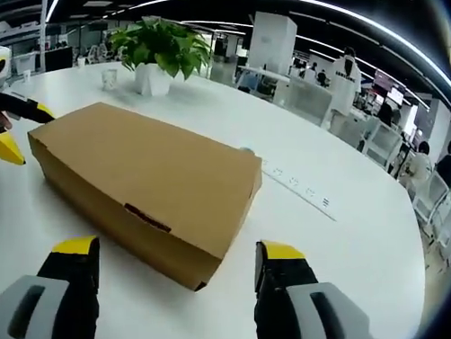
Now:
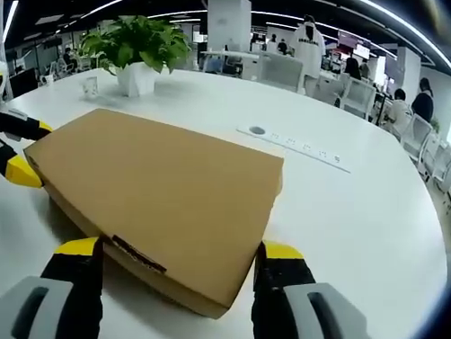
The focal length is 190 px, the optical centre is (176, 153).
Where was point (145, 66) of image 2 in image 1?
[159, 69]
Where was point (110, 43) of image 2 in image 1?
[133, 41]
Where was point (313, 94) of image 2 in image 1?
[339, 131]
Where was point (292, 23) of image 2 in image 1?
[334, 55]
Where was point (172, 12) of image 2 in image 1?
[219, 21]
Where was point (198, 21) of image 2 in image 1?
[243, 35]
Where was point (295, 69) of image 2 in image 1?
[324, 101]
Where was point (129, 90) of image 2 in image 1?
[143, 88]
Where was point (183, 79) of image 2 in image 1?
[201, 88]
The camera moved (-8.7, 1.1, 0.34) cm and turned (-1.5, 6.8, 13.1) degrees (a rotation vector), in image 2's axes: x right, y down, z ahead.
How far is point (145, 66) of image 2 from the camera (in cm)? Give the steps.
In image 1: (159, 69)
Lens distortion: too large to triangulate
Depth: about 60.6 cm
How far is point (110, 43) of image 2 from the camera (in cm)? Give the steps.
In image 1: (133, 41)
Lens distortion: too large to triangulate
Depth: about 52.9 cm
